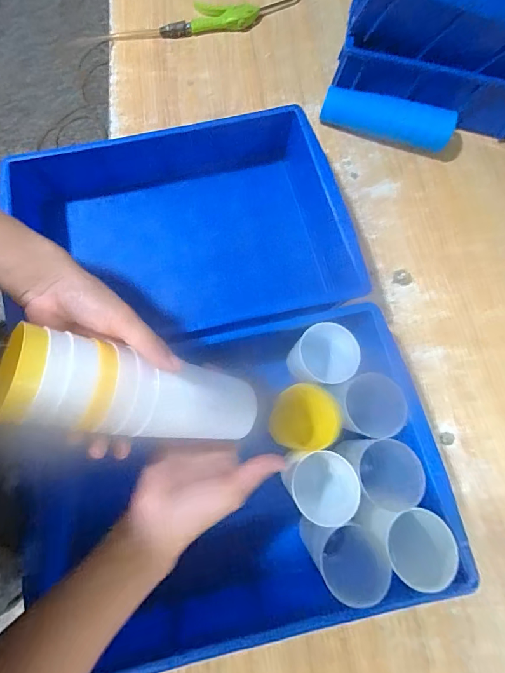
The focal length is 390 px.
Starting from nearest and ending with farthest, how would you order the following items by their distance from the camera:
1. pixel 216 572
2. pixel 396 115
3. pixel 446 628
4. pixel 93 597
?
pixel 93 597
pixel 216 572
pixel 446 628
pixel 396 115

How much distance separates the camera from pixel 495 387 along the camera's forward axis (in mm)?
565

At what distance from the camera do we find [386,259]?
0.58 metres

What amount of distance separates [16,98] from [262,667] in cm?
176.9

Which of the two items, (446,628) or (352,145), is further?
(352,145)

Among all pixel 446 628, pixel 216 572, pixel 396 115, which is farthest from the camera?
pixel 396 115

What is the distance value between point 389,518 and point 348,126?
0.53m

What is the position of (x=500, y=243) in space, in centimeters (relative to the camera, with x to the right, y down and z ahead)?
(35.0, -14.5, 59.9)

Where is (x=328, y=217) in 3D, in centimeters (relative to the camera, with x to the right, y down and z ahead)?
(9.5, -16.2, 50.2)

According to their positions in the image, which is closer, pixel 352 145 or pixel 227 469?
pixel 227 469

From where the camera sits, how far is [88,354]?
261 millimetres

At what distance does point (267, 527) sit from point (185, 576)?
100 millimetres

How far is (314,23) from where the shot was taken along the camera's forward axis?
0.64 m

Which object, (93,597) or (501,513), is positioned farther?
(501,513)

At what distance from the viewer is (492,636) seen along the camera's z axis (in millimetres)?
520

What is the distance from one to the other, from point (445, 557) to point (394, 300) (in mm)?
290

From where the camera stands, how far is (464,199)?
595 millimetres

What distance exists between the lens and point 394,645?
1.669ft

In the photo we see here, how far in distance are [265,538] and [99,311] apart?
13.23 inches

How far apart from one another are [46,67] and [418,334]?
1.70 m

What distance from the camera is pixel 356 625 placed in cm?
51.0

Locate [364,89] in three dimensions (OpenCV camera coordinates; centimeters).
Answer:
(17.4, -39.0, 57.5)

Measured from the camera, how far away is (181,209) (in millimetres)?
550
